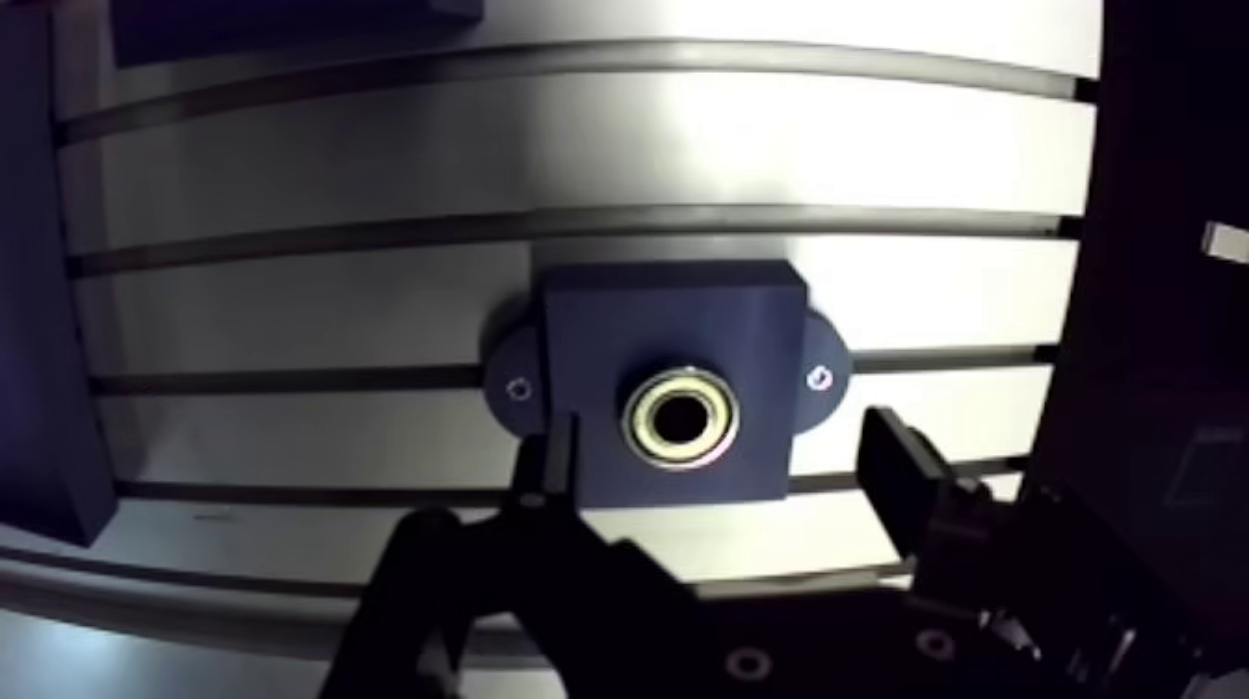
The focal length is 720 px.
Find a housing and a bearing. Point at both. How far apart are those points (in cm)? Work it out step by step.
Housing: at (670, 307), depth: about 19.7 cm
Bearing: at (683, 417), depth: about 21.1 cm
Difference across the image: about 3.2 cm
Depth difference = 21.1 - 19.7 = 1.4 cm
Straight-line distance = sqrt(difference across the image^2 + depth difference^2) = sqrt(3.2^2 + 1.4^2) = 3.5 cm
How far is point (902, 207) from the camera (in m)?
0.216
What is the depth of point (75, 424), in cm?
22.2
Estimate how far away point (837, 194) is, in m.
0.207
